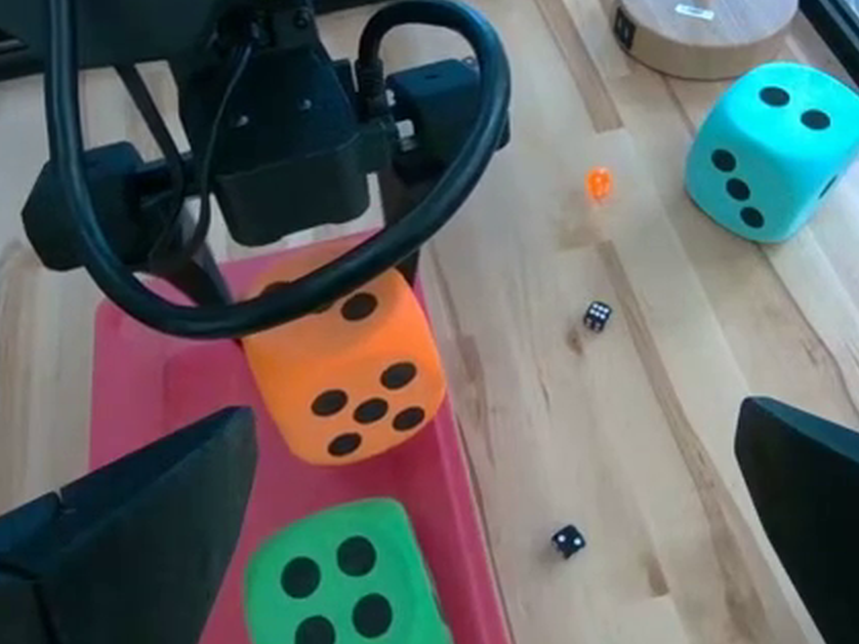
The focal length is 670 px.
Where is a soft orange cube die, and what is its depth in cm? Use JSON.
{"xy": [345, 361], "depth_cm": 28.1}
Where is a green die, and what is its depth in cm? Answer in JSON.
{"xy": [351, 634], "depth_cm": 27.7}
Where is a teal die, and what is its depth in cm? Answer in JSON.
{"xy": [788, 126], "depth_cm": 39.3}
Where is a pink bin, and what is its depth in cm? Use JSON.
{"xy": [169, 380], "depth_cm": 42.8}
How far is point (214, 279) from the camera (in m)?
0.285
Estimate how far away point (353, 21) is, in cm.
58.8
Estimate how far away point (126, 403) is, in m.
0.408
